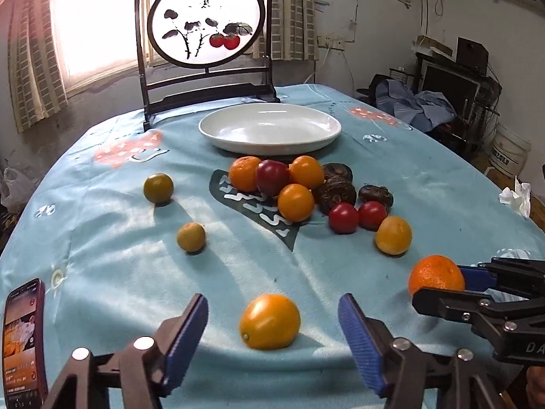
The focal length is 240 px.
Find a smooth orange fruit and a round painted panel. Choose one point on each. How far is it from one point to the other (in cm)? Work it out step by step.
Smooth orange fruit: at (269, 321), depth ≈ 13.7 cm
Round painted panel: at (207, 48), depth ≈ 45.4 cm
Offset across the image ≈ 55.7 cm
Depth offset = 45.4 - 13.7 = 31.7 cm
Straight-line distance = √(offset across the image² + depth offset²) = √(55.7² + 31.7²) = 64.1 cm
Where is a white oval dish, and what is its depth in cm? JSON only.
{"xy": [270, 128], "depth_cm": 43.3}
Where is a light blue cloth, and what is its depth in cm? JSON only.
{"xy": [118, 280], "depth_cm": 18.7}
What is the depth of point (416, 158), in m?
0.36
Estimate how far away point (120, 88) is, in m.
0.84
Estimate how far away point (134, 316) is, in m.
0.15
